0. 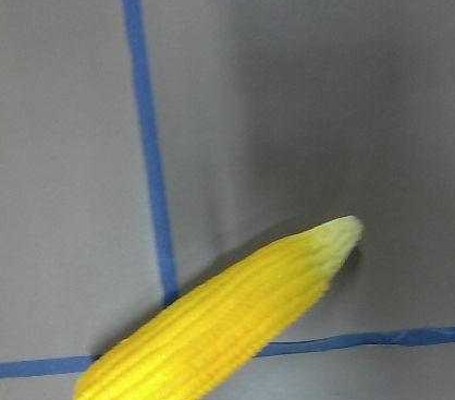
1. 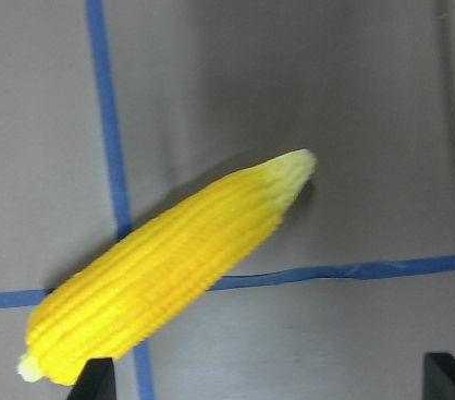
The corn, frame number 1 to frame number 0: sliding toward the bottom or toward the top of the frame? toward the bottom
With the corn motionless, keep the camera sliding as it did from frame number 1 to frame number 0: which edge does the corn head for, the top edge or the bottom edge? the bottom edge
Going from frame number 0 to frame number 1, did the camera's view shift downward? yes
